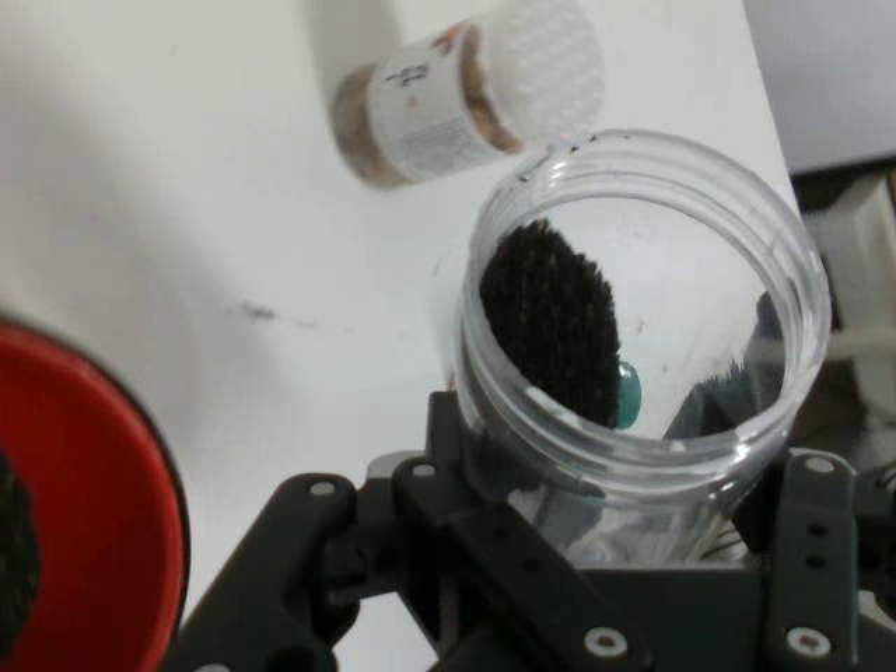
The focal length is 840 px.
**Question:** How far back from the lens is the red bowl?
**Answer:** 11.7 inches.

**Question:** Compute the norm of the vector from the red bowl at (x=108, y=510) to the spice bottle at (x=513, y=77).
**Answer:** 8.8 inches.

